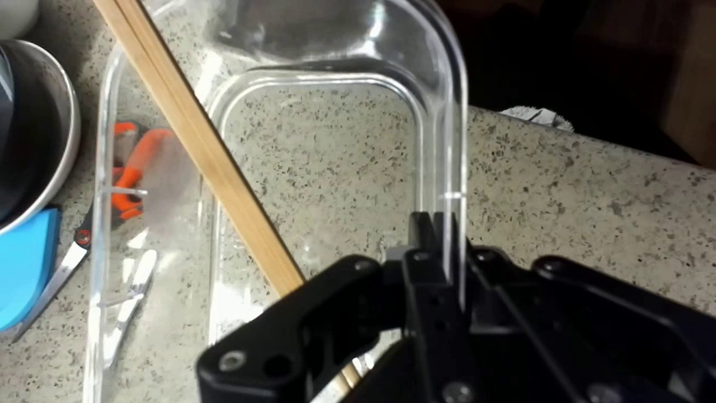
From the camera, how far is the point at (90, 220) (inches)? Around 12.8 inches.
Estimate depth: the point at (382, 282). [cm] I'd say 12.3 centimetres.
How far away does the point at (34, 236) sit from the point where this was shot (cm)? 33.0 centimetres, roughly.
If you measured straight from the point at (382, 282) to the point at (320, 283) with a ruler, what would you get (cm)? Close to 2.0 centimetres.
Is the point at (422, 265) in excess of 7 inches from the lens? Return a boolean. False
